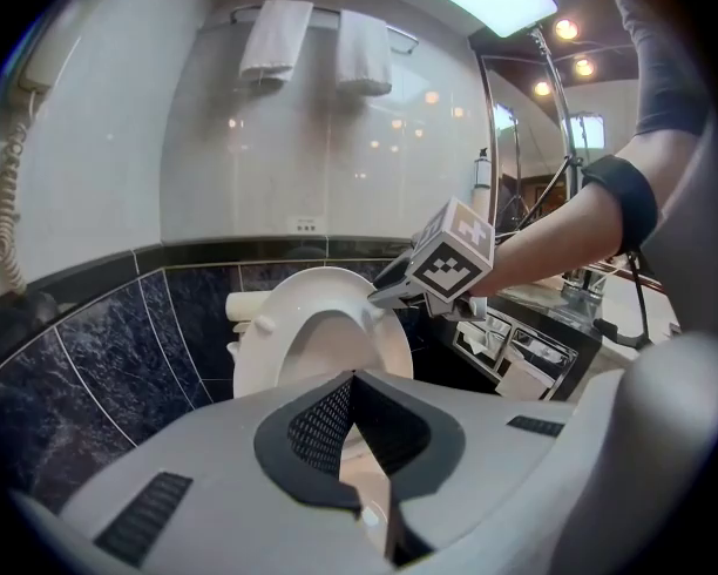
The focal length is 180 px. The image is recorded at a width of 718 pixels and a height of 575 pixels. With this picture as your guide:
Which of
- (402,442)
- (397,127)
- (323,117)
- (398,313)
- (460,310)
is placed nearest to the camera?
(402,442)

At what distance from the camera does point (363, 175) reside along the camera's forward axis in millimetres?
440

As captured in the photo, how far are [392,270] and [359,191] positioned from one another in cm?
28.4

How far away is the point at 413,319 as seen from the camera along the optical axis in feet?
2.234

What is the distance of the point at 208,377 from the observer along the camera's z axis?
18.38 inches

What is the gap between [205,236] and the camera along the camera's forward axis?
351mm

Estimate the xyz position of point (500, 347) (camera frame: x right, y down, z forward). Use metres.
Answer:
(0.352, 0.152, 0.368)

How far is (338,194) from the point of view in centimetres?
43.7

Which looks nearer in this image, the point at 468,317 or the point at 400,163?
the point at 468,317

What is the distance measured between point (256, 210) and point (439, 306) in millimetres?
448

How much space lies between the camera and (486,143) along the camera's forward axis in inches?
21.36

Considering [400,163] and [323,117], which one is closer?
[323,117]

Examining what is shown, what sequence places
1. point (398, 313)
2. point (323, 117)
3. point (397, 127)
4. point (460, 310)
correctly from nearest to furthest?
point (460, 310)
point (323, 117)
point (397, 127)
point (398, 313)

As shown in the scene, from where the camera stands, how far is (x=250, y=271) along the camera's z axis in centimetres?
42.2

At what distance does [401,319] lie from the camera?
66.3 centimetres

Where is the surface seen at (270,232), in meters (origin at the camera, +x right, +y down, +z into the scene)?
(-0.226, -0.139, 0.410)

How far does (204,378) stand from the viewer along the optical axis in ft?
1.520

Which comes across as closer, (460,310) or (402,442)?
(402,442)

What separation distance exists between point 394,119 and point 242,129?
43.2cm

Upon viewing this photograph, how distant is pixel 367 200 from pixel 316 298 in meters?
0.335

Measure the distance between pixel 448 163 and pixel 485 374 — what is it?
0.687 metres

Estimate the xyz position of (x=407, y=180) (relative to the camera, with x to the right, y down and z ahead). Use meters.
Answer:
(0.154, -0.331, 0.489)

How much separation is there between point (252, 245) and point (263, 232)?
0.043 m
